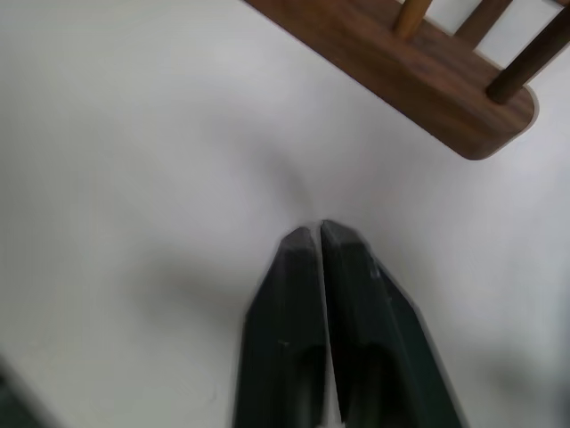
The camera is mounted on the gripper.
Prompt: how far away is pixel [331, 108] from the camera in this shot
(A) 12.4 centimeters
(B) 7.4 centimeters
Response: (A) 12.4 centimeters

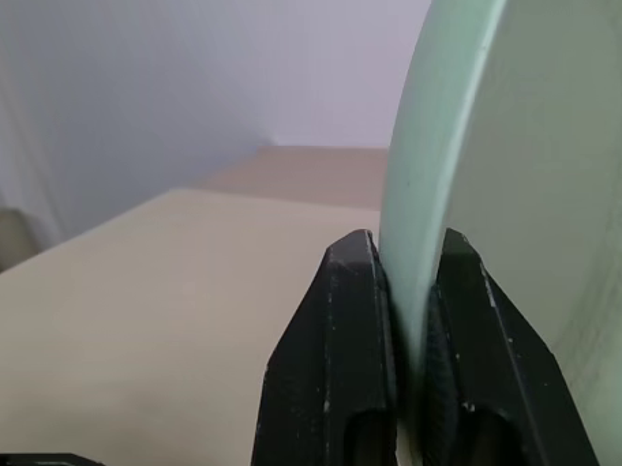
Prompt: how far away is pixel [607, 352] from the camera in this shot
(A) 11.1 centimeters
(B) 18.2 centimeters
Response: (B) 18.2 centimeters

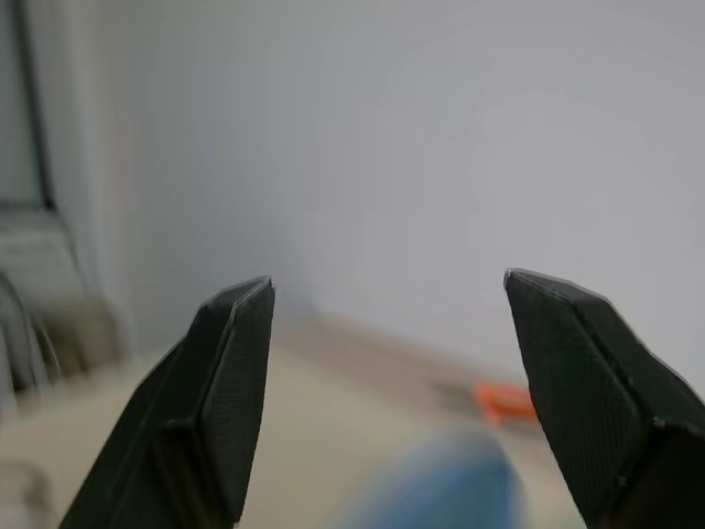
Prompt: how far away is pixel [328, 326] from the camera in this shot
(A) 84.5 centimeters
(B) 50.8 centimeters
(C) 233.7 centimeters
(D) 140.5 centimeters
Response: (A) 84.5 centimeters

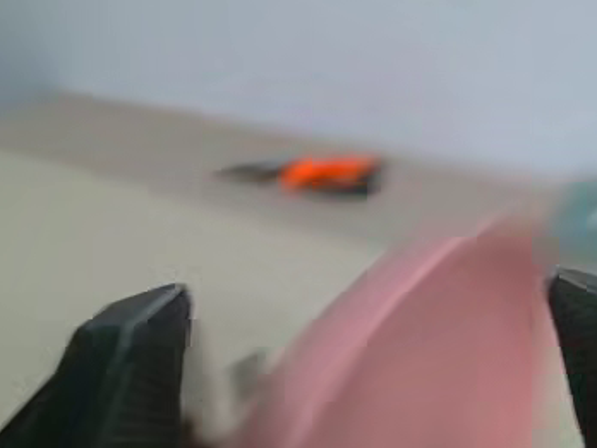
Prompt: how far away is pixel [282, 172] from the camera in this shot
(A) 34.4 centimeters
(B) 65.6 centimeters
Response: (B) 65.6 centimeters

